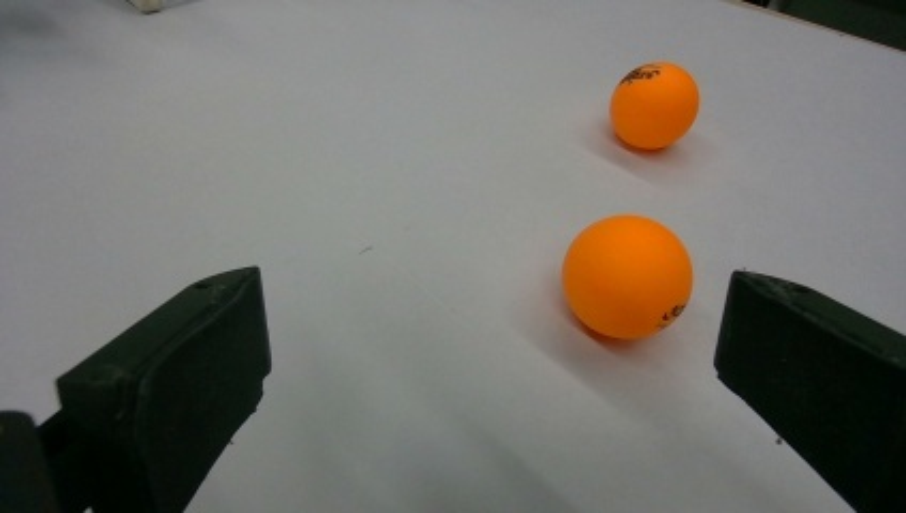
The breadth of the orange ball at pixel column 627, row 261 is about 1.5 inches.
